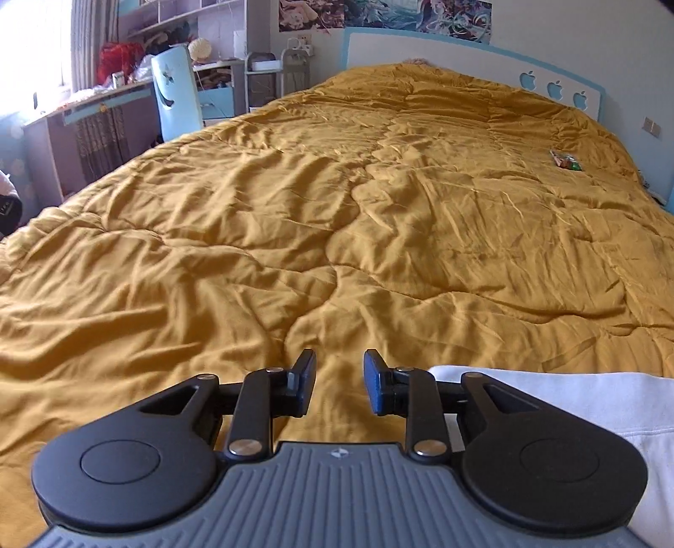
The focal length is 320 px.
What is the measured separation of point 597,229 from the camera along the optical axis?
0.349 m

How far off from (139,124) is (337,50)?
149.7cm

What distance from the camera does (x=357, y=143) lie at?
58.3cm

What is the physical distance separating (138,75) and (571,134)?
2259 millimetres

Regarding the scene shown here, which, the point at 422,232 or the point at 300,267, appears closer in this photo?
the point at 300,267

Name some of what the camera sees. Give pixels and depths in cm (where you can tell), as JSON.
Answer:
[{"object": "mustard quilt", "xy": [337, 202], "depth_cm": 32.8}, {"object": "desk", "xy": [84, 106]}]

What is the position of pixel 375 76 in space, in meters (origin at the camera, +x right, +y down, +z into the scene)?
(0.154, -0.864, 1.127)

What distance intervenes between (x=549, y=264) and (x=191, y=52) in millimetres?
1743

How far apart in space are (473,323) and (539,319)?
69mm

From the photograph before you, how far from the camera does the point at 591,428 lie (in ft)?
0.173

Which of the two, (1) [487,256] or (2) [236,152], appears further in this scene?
(2) [236,152]

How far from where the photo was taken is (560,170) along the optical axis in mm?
708

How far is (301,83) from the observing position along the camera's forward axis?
1.379 m

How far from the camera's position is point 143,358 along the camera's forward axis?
16.1 cm

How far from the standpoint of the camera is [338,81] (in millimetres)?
1142

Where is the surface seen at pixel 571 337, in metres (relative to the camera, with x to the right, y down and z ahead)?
(0.188, 0.045, 0.201)

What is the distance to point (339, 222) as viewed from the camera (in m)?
0.300

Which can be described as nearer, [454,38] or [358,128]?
[358,128]
